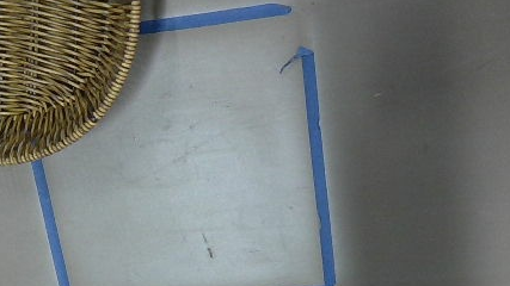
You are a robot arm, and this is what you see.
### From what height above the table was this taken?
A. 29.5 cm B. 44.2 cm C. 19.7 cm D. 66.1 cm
B

